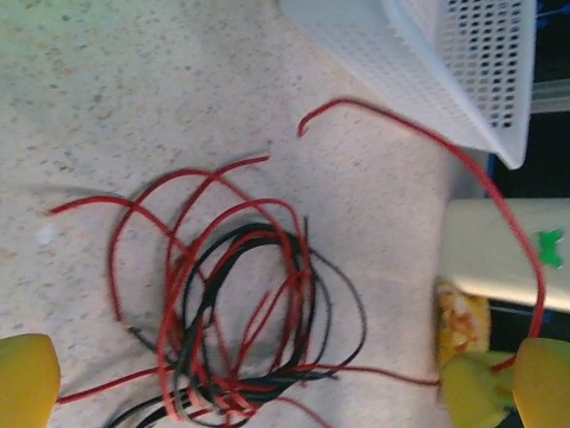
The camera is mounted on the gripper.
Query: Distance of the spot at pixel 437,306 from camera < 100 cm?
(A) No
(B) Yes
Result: B
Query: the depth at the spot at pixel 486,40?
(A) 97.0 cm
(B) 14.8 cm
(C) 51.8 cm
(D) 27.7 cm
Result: C
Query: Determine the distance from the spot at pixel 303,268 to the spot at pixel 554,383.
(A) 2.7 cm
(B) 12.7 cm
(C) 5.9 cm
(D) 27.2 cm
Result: D
